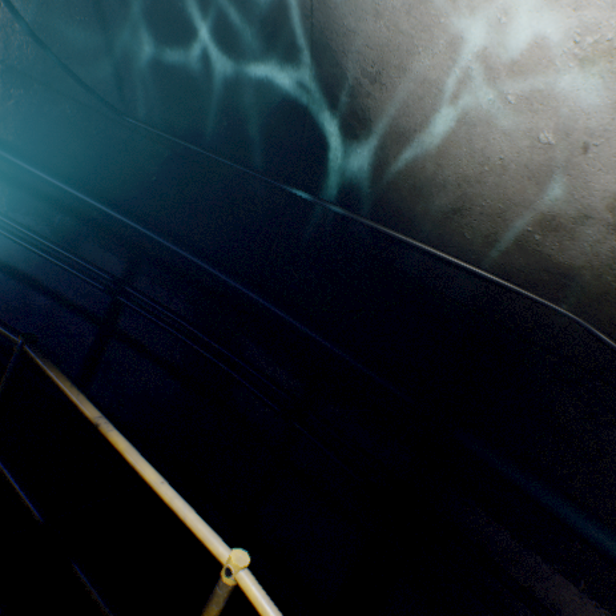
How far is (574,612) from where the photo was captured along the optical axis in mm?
1995

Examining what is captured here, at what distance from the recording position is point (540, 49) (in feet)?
5.17

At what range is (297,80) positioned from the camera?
8.12ft

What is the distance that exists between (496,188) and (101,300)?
3013 millimetres

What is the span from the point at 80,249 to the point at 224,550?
2.86 meters

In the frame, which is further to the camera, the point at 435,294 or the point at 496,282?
the point at 435,294

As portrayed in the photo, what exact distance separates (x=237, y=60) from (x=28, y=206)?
7.05 ft

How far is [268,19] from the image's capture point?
91.8 inches

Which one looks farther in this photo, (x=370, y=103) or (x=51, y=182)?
(x=51, y=182)

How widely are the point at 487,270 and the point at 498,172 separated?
0.51 m

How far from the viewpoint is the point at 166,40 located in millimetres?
2747

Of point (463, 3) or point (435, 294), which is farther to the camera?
point (435, 294)

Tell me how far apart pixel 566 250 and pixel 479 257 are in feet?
1.38

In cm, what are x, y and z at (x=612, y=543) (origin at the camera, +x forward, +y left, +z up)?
(183, -132, -101)

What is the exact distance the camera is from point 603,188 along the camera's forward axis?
66.4 inches

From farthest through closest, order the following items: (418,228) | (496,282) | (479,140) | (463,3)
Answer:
(418,228) > (496,282) > (479,140) > (463,3)

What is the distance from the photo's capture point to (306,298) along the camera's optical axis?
289 centimetres

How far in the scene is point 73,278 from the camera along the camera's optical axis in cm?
356

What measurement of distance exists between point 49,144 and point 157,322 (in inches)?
64.7

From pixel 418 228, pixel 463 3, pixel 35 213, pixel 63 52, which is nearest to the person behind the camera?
pixel 463 3

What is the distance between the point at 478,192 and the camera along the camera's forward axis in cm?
208

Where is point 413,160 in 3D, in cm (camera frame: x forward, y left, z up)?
(223, -58, 81)

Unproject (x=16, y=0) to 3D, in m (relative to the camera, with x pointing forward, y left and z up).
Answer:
(3.03, 2.07, 2.20)
